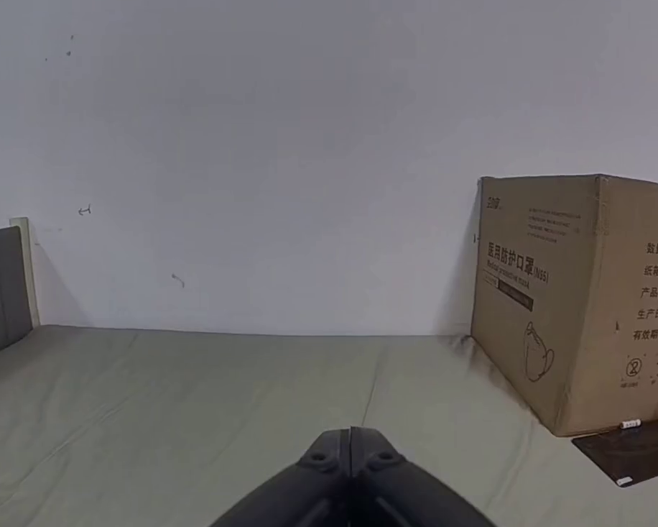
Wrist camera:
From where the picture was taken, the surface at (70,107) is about 111.7 cm away.
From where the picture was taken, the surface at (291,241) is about 119.6 cm away.
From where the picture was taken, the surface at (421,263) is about 120.5 cm away.
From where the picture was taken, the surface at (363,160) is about 115.3 cm away.
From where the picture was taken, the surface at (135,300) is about 122.7 cm away.
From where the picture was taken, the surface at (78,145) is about 114.0 cm away.
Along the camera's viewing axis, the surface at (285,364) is 101.4 cm out.
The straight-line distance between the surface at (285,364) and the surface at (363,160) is 60.7 cm.
